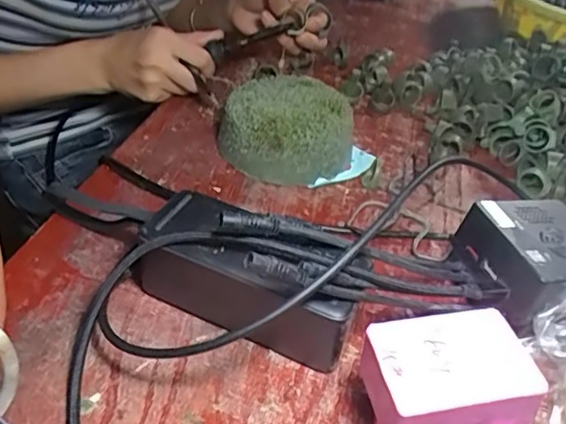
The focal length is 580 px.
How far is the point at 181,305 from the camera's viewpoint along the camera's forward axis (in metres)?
0.345

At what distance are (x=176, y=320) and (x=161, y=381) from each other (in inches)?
1.67

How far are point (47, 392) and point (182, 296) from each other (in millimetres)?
87

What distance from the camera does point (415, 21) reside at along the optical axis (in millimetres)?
712

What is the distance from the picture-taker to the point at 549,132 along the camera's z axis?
0.472m

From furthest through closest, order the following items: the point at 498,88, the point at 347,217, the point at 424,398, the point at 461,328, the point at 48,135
the point at 48,135, the point at 498,88, the point at 347,217, the point at 461,328, the point at 424,398

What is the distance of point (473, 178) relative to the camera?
1.586ft

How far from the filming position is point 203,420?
0.293m

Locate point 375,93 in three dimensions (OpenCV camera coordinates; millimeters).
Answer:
(90, -116, 559)

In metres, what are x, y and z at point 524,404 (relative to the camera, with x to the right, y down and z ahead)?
(0.103, 0.082, 0.246)

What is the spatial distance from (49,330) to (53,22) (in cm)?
33.8

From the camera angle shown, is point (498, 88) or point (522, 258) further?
point (498, 88)

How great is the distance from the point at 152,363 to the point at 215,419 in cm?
4.8

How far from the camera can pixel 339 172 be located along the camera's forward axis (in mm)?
466

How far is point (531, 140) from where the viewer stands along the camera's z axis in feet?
1.629

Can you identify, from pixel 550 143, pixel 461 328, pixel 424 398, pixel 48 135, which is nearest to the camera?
pixel 424 398

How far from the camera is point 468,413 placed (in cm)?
24.1

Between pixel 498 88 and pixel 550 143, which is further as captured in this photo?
pixel 498 88

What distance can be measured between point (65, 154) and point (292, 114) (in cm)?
30.5

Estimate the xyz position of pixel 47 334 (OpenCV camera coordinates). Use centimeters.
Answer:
(-13.3, 6.9, 32.4)

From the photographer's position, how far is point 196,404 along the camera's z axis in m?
0.300

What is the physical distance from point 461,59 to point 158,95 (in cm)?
31.0

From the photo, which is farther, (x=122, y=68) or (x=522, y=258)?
(x=122, y=68)
